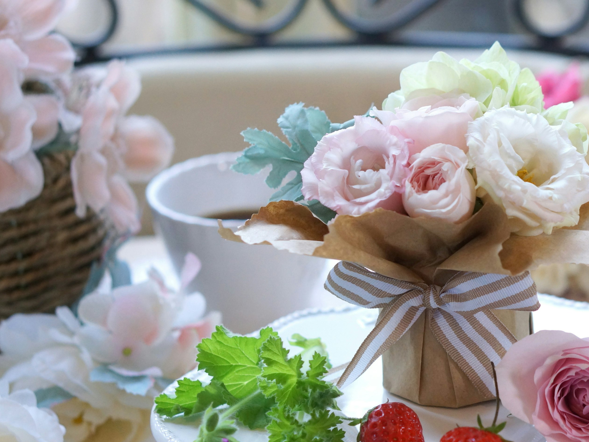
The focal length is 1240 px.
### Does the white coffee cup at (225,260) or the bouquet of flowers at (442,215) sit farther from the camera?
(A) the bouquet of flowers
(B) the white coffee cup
B

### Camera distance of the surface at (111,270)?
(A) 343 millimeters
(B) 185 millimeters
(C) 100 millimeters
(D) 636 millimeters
D

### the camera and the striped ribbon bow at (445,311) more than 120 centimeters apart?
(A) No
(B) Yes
A

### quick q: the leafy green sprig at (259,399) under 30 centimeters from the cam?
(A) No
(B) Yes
A

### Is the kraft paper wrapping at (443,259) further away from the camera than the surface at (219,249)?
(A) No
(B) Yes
A

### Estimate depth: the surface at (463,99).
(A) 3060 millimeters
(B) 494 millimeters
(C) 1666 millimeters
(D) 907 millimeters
B

